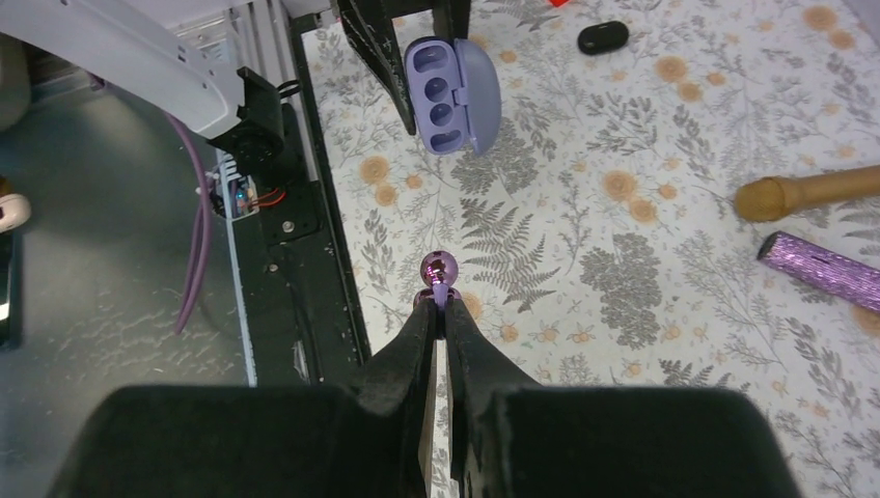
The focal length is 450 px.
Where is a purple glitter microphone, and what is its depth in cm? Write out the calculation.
Location: (848, 279)
Opposite edges: (817, 287), (831, 252)
Apparent size = √((831 - 817)² + (287 - 252)²) = 38 px
Actual size ≈ 3.7 cm
Distance = focal length × actual size / apparent size = 450 × 3.7 / 38 = 43.8 cm
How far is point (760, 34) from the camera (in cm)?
57.5
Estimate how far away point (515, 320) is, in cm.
50.1
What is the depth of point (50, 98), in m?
0.679
